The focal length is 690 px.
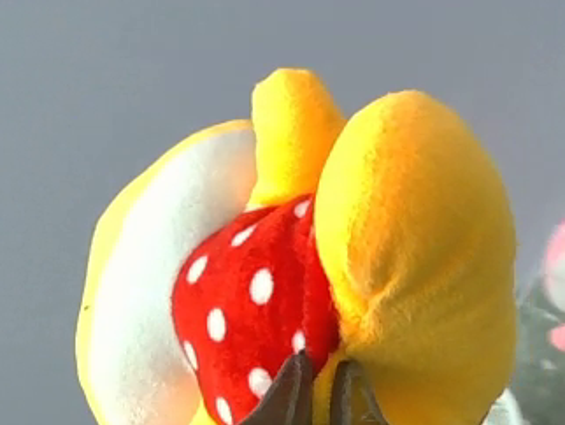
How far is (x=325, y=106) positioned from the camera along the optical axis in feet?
0.62

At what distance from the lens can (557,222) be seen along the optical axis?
0.73 meters

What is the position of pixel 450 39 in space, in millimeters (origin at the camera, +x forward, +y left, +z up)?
(651, -158, 161)

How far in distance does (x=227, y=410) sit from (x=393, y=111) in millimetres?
81

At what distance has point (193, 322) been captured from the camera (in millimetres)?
175

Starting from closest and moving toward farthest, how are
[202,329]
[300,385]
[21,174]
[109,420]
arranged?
[300,385]
[202,329]
[109,420]
[21,174]

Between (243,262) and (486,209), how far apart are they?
5.7 cm

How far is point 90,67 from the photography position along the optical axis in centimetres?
61.0

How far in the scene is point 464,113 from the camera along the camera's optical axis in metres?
0.68

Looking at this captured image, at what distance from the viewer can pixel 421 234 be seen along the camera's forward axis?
13.0 centimetres

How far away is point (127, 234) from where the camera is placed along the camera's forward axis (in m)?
0.21

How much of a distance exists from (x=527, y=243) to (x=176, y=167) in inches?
23.96

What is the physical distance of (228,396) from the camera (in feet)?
0.53

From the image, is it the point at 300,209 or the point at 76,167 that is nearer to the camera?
the point at 300,209

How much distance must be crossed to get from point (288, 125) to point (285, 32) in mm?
461

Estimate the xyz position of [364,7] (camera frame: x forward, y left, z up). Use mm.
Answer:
(630, -74, 181)

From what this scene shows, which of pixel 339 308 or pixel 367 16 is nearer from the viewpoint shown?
pixel 339 308

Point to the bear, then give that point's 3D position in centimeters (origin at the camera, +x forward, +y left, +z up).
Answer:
(390, 262), at (12.9, -2.1, -1.0)
